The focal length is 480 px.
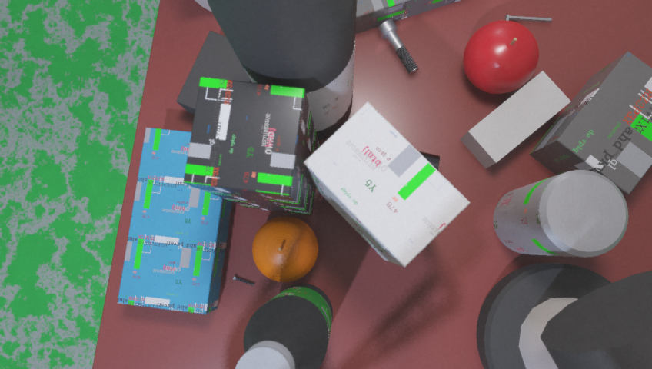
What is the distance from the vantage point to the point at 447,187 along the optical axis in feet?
1.031

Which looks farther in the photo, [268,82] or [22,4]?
[22,4]

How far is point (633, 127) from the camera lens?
419 millimetres

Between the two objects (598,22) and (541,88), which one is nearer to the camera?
(541,88)

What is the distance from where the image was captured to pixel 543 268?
0.438m

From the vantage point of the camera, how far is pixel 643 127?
0.418 meters

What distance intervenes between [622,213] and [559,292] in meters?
0.110

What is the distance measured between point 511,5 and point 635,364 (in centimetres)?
38.8

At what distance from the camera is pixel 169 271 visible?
1.461ft

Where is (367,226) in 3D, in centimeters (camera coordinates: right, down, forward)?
(2.7, 2.7, 31.3)

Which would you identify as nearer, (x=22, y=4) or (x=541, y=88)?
(x=541, y=88)

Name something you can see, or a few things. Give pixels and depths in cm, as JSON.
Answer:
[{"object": "block", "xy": [514, 120], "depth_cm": 45.6}, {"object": "can", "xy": [563, 216], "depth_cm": 35.7}, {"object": "box", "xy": [253, 145], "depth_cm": 29.6}]

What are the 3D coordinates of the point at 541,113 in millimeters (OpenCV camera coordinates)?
(206, -68, 456)

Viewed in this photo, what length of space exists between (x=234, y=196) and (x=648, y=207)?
406 mm

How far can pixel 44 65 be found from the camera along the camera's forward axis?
138.0 centimetres

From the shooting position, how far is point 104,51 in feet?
4.519

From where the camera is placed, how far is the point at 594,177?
0.360 metres

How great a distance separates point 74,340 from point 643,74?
54.32 inches
